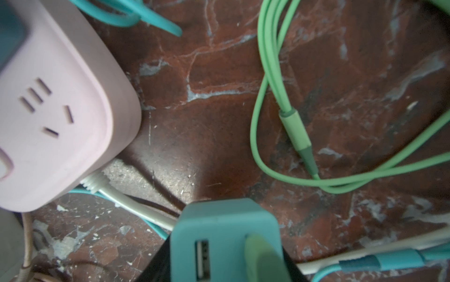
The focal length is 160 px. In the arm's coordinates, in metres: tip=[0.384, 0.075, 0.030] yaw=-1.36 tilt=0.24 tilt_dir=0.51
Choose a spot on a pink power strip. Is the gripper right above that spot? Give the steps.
Pink power strip: pixel (48, 110)
Spot straight below the gripper: (219, 209)
Offset right in the picture: about -0.076 m
Offset up in the picture: about 0.067 m
Picture right, in the arm's axes = (cos(yaw), sin(yaw)) = (cos(-1.36), sin(-1.36)) = (0.209, -0.978)
Picture up, in the arm's axes = (-sin(yaw), cos(yaw)) = (0.978, 0.209)
Move = offset right * picture right + offset up * picture up = -0.076 * (0.209, -0.978) + 0.067 * (0.978, 0.209) = (0.050, 0.088) m
New position = tip + move = (0.384, 0.075) + (0.050, 0.088) = (0.434, 0.163) m
Length of the move = sqrt(0.050^2 + 0.088^2) = 0.101 m
Lined up (within 0.02 m)? 0.101 >= 0.02, so no
